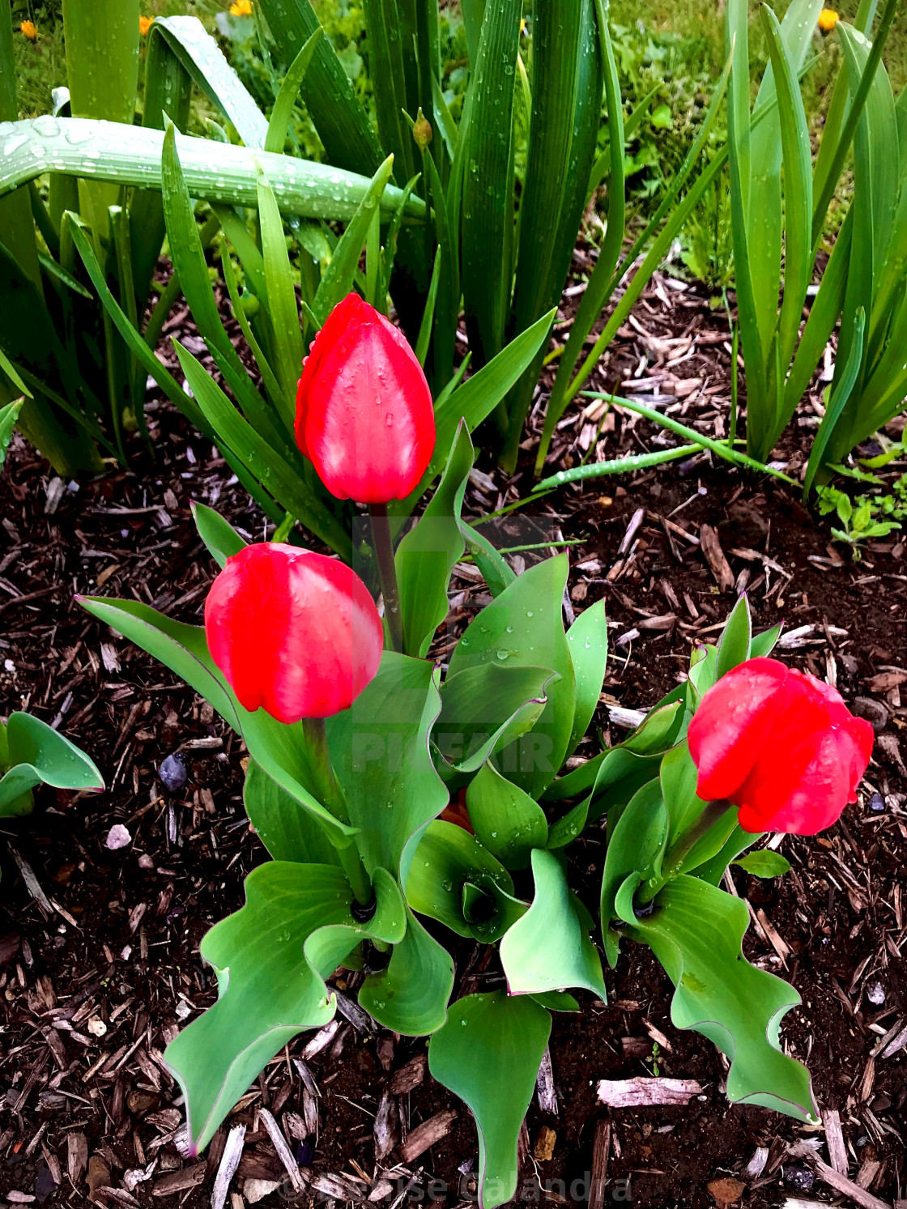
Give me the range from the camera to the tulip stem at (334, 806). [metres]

0.405

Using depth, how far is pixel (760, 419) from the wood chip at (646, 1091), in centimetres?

34.0

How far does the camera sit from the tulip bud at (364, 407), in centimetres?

36.0

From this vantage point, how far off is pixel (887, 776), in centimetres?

56.1

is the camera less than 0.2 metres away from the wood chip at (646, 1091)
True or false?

False.

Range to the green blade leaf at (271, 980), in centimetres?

38.3

